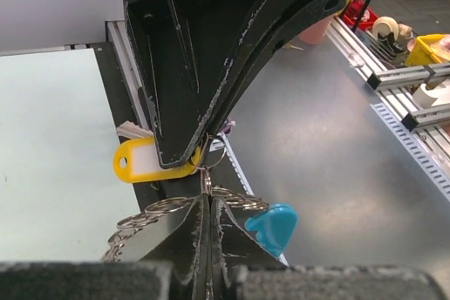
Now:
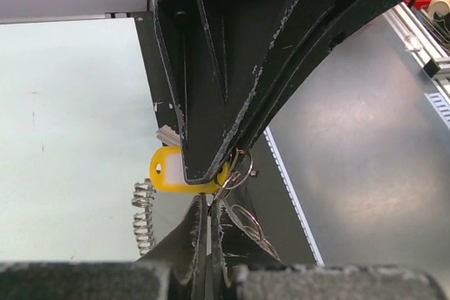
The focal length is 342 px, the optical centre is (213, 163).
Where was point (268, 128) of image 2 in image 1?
[228, 145]
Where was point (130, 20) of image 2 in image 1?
[89, 50]
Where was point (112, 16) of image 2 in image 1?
[72, 47]
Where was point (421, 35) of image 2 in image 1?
[363, 52]
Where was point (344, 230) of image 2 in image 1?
[307, 235]
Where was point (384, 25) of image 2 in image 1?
[329, 45]
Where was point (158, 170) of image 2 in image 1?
moved
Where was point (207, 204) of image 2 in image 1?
on the gripper
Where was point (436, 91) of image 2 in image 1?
[380, 101]
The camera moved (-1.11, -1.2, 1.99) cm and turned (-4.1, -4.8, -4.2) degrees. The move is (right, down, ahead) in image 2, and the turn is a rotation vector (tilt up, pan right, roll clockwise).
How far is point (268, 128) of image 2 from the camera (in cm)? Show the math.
In image 1: (228, 145)
Lens distortion: small
Without the rotation = (228, 145) rotated by (4.1, 4.8, 4.2) degrees = (259, 122)
Shift in x = 259 - 268 = -9 px, too small to triangulate
Depth ≈ 54.2 cm
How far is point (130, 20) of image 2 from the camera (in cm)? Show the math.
In image 1: (89, 50)
Lens distortion: small
Without the rotation = (89, 50) rotated by (4.1, 4.8, 4.2) degrees = (127, 18)
Shift in x = 127 - 130 = -3 px, too small to triangulate
Depth ≈ 63.6 cm
